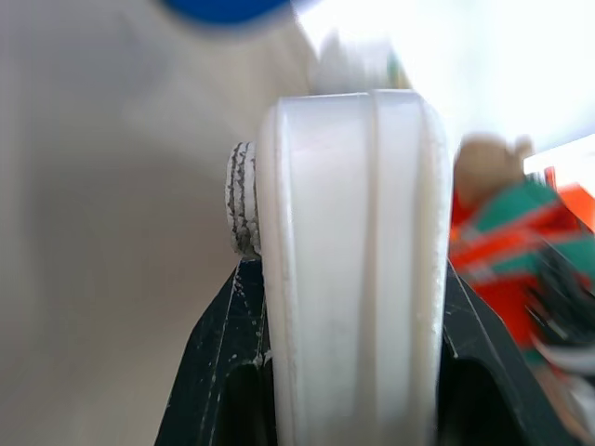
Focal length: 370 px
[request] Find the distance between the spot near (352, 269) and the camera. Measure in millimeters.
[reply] 59
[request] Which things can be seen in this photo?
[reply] A white plastic object, black gripper fingers, a ridged grey round part, a blurry blue object, and blurry red, green and brown items
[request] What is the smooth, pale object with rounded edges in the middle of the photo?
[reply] A white plastic case or container
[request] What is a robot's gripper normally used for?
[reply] It is used to grasp and hold objects.
